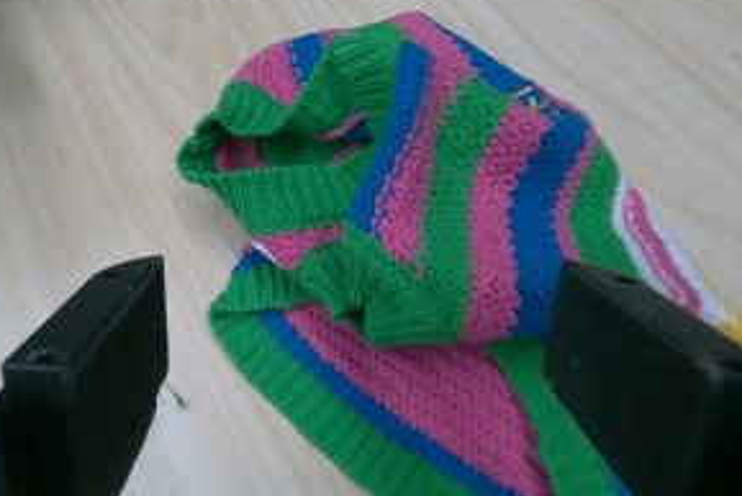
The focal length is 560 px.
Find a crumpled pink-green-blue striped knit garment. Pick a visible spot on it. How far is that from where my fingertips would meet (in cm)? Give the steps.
Where the fingertips would meet: at (346, 281), depth ≈ 11.2 cm
Crumpled pink-green-blue striped knit garment: at (453, 250), depth ≈ 15.7 cm
Ahead = object depth − fingertip depth = 15.7 − 11.2 = 4.5 cm
Right of the fingertips ≈ 3.3 cm
Down from the fingertips ≈ -0.6 cm
Distance = √(ahead² + right² + down²) = √(4.5² + 3.3² + (-0.6)²) = 5.6 cm
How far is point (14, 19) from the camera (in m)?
0.288
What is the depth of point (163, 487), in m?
0.183
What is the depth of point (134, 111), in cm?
25.0
